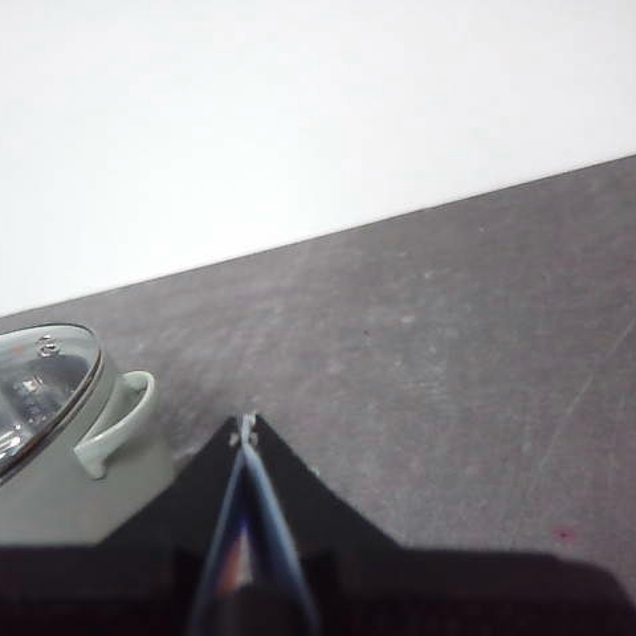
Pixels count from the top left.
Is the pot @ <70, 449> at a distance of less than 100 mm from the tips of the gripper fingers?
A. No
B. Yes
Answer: A.
